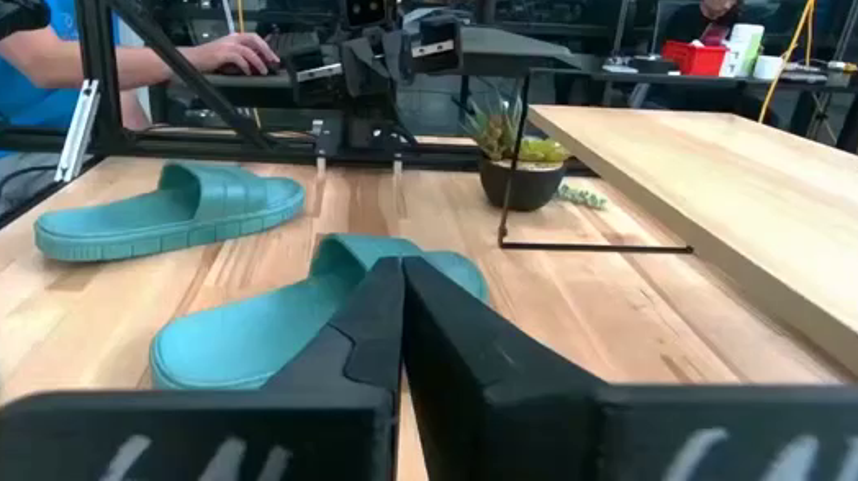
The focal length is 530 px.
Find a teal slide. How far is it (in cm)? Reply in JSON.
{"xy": [216, 203], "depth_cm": 50.8}
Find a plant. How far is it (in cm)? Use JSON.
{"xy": [493, 123], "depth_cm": 63.0}
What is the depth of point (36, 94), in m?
0.83
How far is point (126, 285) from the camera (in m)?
0.44
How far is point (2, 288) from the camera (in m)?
0.43
